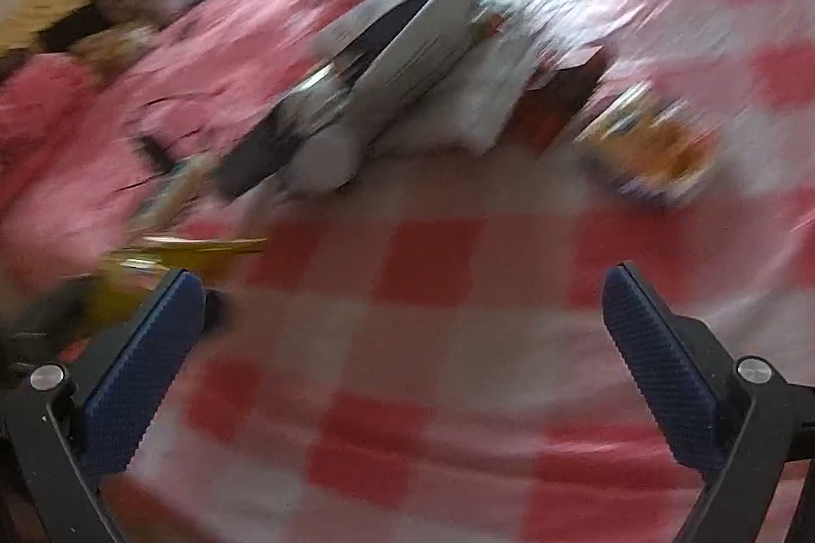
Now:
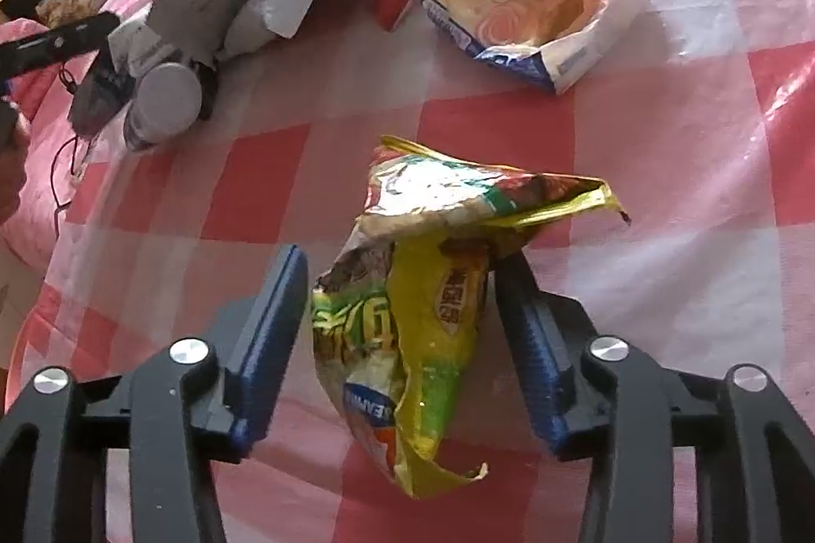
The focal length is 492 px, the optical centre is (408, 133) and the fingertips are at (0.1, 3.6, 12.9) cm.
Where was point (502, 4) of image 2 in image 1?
[637, 151]
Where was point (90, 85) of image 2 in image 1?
[251, 144]
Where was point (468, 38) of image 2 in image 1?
[615, 173]
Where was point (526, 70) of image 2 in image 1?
[656, 198]
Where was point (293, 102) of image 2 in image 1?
[454, 198]
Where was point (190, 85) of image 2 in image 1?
[351, 168]
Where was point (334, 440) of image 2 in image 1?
[529, 442]
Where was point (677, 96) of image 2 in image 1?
[745, 218]
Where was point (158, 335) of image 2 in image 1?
[325, 380]
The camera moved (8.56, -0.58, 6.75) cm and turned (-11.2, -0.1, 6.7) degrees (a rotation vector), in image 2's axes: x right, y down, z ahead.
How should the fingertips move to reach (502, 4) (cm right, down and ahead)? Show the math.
In image 1: (637, 151)
Lens distortion: too large to triangulate
Estimated depth ≈ 16.6 cm
Right of the camera ≈ 3.3 cm
Down from the camera ≈ -4.5 cm
From the fingertips = (right, down, depth) − fingertips = (3.3, -4.5, 16.6) − (0.1, 3.6, 12.9) = (3.2, -8.1, 3.7) cm
Is that point where the fingertips would close? no
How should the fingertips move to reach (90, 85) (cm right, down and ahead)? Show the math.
In image 1: (251, 144)
Lens distortion: too large to triangulate
Estimated depth ≈ 25.7 cm
Right of the camera ≈ -19.7 cm
Down from the camera ≈ -3.0 cm
From the fingertips = (right, down, depth) − fingertips = (-19.7, -3.0, 25.7) − (0.1, 3.6, 12.9) = (-19.8, -6.6, 12.8) cm
Is that point where the fingertips would close? no
